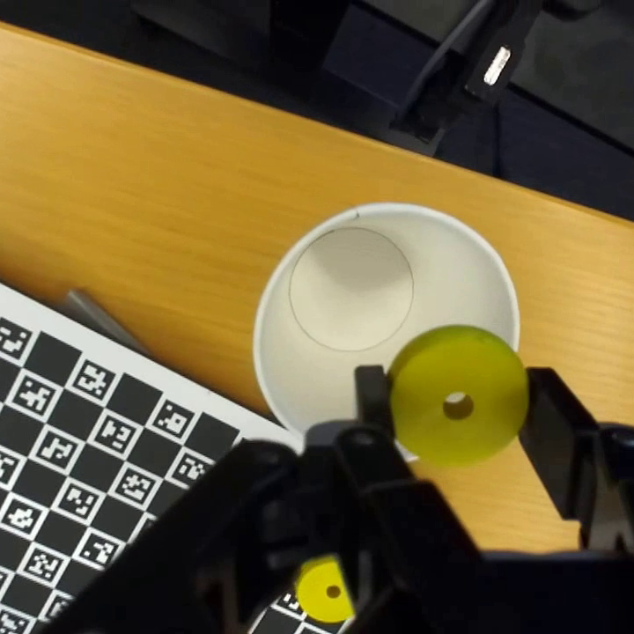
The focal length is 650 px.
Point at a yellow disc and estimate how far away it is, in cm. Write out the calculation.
Pixel: (456, 372)
Edges: (454, 325), (463, 464)
Apparent size = sqrt((463 - 454)^2 + (464 - 325)^2) = 139 px
Real size: about 3.7 cm
Depth = focal length * real size / apparent size = 650 * 3.7 / 139 = 17.3 cm
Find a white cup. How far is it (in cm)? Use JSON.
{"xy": [394, 274], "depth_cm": 31.1}
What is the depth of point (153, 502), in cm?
31.3
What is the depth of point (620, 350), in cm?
33.7
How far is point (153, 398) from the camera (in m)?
0.299
